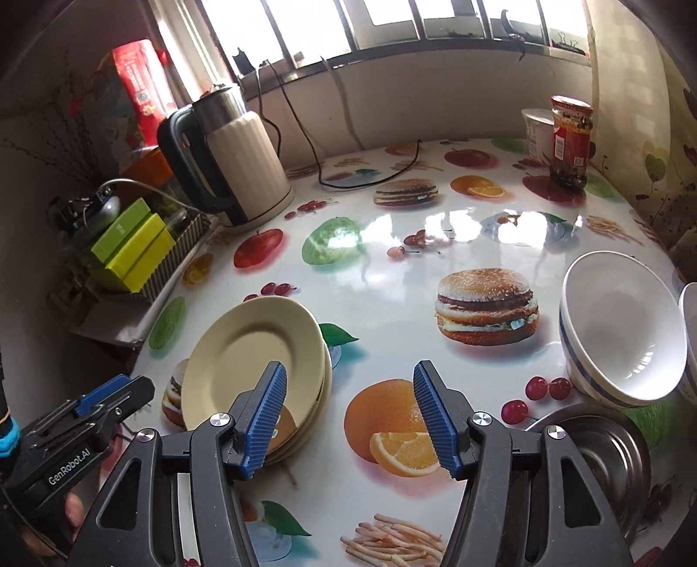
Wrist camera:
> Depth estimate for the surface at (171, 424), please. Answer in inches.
Maybe 8.6 inches.
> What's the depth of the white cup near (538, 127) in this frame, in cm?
27.8 centimeters.
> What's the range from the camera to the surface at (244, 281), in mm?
About 329 millimeters from the camera.
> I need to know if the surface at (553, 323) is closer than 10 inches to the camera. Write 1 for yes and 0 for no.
1
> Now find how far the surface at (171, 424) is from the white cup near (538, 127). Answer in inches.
The distance is about 25.1 inches.
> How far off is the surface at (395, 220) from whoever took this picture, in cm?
Somewhere near 31.9 centimeters.
